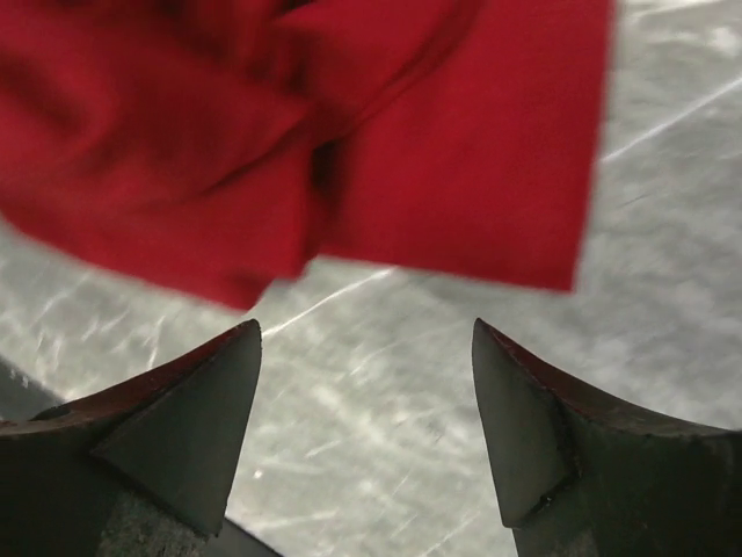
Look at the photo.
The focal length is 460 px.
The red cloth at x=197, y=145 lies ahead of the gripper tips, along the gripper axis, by 1 inch.
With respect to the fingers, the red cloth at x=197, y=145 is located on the left.
